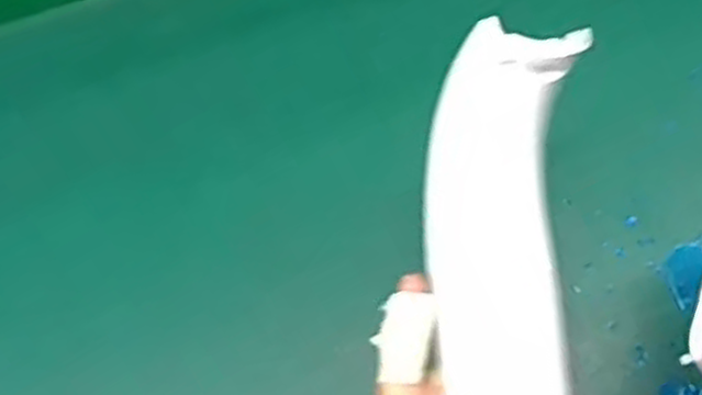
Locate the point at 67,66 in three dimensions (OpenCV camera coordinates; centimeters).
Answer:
(-14.2, -6.7, 48.5)

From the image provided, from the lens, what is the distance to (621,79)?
43.9 cm

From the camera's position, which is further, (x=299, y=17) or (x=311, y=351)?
(x=299, y=17)

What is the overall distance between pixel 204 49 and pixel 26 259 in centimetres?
13.6

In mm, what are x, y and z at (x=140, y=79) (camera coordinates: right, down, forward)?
(-105, -60, 477)

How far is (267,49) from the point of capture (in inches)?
18.69

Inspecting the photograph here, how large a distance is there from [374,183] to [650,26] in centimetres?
16.6

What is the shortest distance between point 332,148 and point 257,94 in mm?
49

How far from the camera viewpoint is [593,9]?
1.467 feet

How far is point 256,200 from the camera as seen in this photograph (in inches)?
17.67

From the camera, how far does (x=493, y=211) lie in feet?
1.102

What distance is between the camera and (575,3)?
1.474 feet

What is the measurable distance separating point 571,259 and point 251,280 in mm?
157

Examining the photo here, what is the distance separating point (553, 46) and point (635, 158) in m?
0.132

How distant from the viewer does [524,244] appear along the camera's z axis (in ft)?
1.114

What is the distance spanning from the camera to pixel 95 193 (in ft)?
1.512

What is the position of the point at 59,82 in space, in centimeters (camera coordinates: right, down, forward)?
(-14.5, -5.8, 48.2)

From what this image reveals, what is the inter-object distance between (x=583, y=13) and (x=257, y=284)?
0.712ft

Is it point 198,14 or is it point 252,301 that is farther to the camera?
point 198,14

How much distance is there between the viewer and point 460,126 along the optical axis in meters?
0.331
